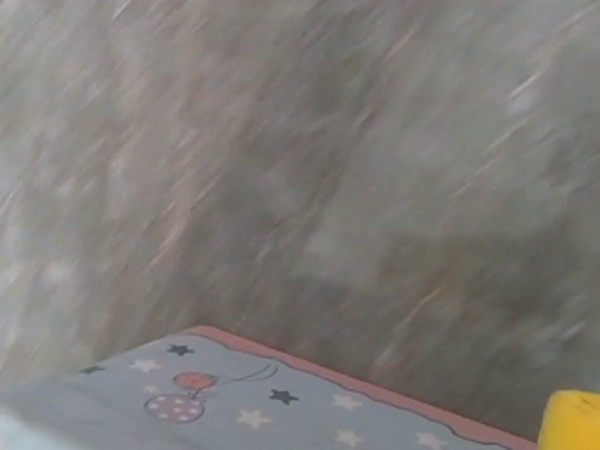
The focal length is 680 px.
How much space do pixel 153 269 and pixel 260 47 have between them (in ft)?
0.23

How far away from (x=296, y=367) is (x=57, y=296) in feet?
0.28

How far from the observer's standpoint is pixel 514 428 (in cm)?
15.6

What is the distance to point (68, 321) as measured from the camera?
0.21m

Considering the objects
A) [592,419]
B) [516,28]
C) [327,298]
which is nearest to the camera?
[592,419]

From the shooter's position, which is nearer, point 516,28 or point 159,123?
point 516,28

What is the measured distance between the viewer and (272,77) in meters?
0.17

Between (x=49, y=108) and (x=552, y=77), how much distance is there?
146 millimetres

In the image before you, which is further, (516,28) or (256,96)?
(256,96)

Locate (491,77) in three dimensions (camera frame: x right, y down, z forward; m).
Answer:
(0.043, -0.033, 0.151)

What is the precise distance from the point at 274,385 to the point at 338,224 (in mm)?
42

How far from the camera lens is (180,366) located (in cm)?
15.6

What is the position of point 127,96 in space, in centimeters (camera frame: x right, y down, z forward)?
(-5.0, -3.8, 19.3)

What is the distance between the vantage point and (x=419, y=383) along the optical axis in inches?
6.48

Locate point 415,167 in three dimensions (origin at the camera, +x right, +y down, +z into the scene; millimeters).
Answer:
(27, -14, 160)

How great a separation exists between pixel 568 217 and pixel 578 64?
33 millimetres

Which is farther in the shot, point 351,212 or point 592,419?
point 351,212

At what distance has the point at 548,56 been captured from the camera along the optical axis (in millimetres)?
146

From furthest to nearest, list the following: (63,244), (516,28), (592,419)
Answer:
1. (63,244)
2. (516,28)
3. (592,419)

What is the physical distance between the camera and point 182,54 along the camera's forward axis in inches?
7.24

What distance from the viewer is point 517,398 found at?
0.510 ft

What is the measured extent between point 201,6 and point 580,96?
9.9 cm

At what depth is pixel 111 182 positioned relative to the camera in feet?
0.65
